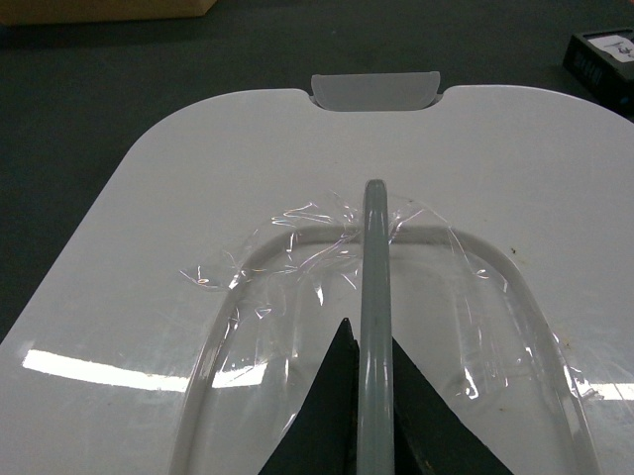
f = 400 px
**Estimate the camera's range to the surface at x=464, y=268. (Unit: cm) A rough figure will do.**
Roughly 13 cm.

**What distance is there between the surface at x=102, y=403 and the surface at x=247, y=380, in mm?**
Roughly 39 mm.

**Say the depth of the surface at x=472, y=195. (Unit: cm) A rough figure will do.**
Roughly 15 cm.

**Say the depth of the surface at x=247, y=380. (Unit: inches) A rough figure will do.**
Roughly 4 in.

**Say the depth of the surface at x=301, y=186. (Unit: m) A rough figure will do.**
Roughly 0.16 m.

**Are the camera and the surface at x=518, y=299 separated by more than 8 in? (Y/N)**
N.

